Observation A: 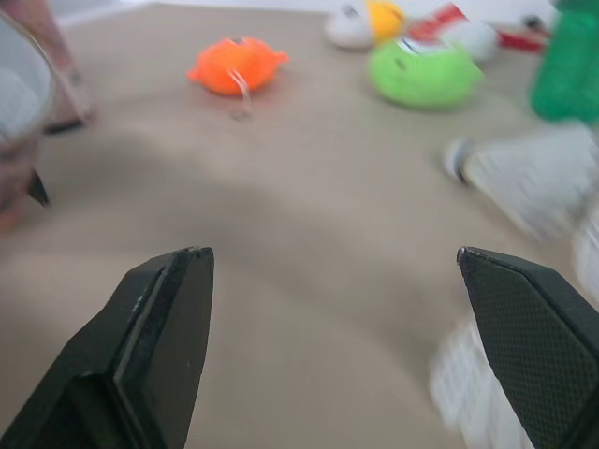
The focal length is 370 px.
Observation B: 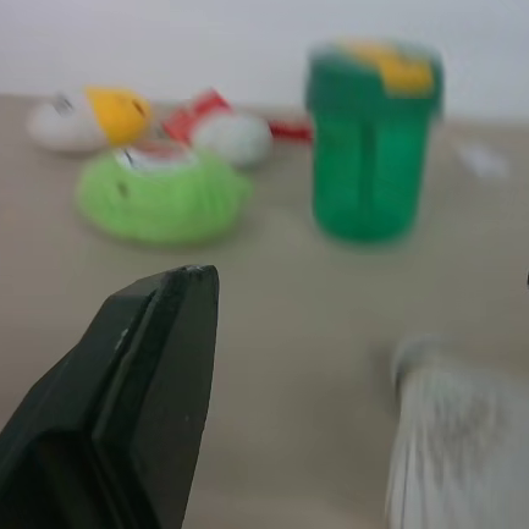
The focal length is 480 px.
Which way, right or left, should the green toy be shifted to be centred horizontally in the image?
Right.
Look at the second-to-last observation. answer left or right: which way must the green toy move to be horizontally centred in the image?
Left.
